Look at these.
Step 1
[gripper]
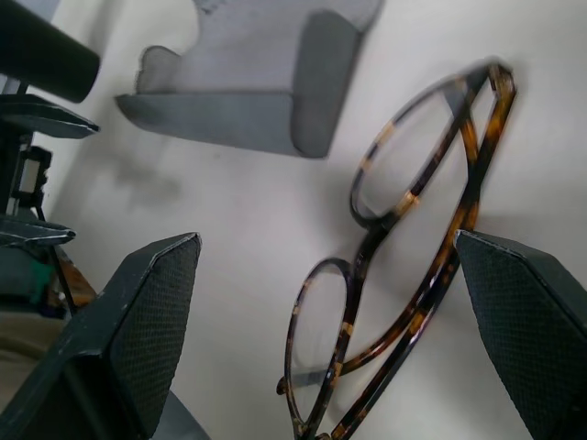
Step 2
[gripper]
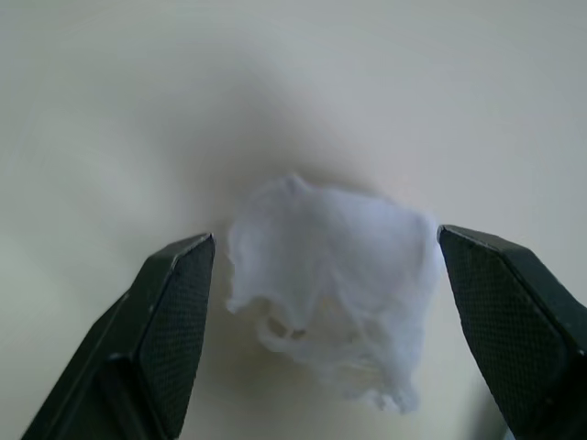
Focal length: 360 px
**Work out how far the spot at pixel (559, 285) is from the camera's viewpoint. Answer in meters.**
About 0.064 metres

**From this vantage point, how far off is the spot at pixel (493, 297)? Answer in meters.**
About 0.074 metres

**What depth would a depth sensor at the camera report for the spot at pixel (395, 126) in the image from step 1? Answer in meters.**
About 0.133 metres

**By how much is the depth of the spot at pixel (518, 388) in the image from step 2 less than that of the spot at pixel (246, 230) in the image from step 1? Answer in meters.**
0.108 metres

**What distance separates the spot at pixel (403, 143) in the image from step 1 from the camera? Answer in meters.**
About 0.130 metres

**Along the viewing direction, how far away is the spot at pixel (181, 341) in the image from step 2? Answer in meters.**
About 0.073 metres

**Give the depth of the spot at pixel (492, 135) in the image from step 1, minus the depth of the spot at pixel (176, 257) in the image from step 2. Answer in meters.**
0.036 metres

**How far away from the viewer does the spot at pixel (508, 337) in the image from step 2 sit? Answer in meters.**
About 0.069 metres

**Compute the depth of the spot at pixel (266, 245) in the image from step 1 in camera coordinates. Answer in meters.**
About 0.164 metres

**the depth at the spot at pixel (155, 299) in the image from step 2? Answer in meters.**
About 0.064 metres

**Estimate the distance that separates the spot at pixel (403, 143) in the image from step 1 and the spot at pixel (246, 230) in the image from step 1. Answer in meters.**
About 0.083 metres

